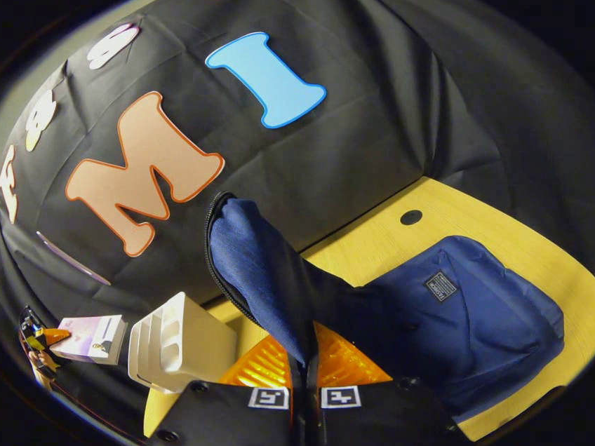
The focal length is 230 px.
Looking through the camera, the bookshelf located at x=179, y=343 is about 0.324 meters away.
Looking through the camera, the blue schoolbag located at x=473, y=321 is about 0.183 meters away.
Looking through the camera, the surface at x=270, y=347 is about 0.100 meters away.
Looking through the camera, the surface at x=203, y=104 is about 0.368 meters away.
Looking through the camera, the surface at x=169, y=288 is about 0.573 meters away.
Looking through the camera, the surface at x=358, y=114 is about 0.446 meters away.
